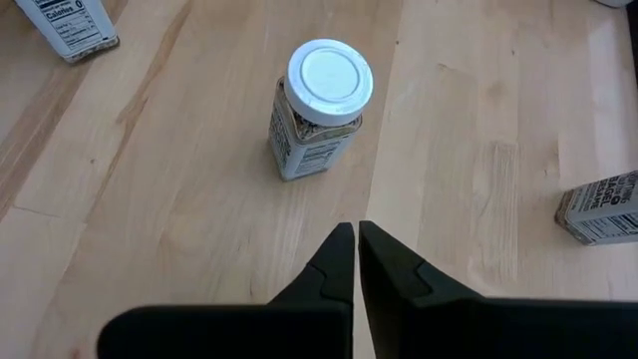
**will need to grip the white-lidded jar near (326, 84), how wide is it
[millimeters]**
51 millimeters

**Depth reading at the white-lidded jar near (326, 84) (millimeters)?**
159 millimeters

